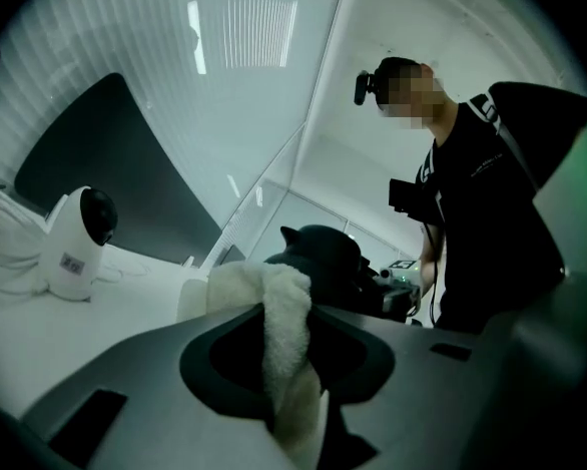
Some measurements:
The direct distance between the cloth near x=285, y=320 and pixel x=346, y=167 works out to 6.5 ft.
The direct distance between pixel x=176, y=123 and pixel x=319, y=107 works out to 5.0 ft.
The direct distance between pixel x=287, y=201 and pixel x=149, y=253 works out to 6.4 ft.
The direct distance between pixel x=370, y=193 and pixel x=254, y=244 works out to 5.4 ft.
The range from the camera to pixel x=287, y=201 is 7.2 ft.
